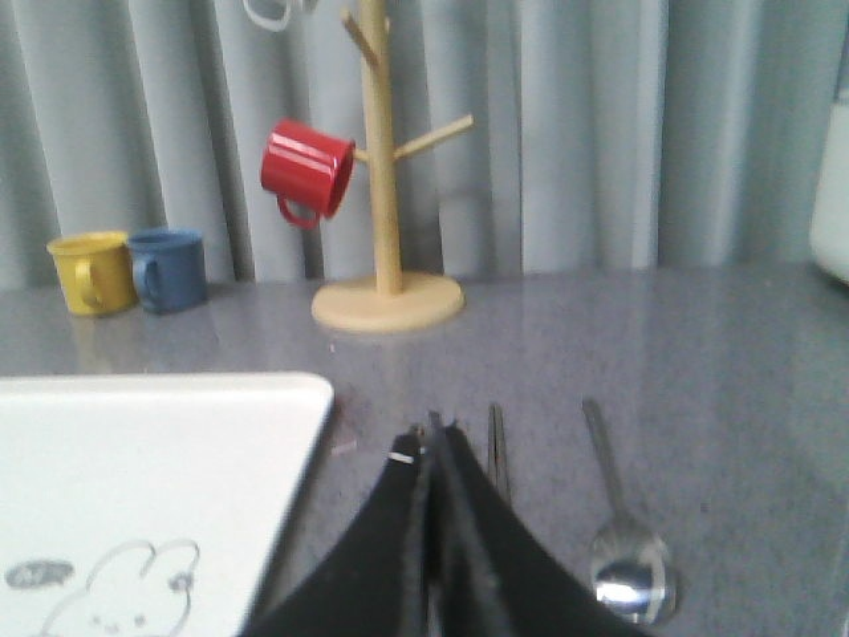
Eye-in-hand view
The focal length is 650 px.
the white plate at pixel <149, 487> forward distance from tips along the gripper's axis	21 cm
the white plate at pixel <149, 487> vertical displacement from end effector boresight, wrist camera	down: 15 cm
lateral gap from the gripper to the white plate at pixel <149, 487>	left: 15 cm
